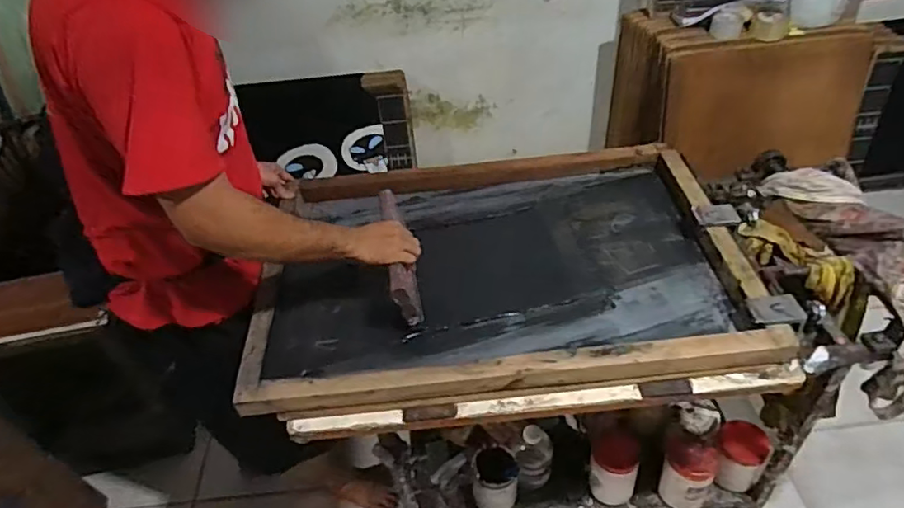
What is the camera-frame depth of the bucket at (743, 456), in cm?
128.0
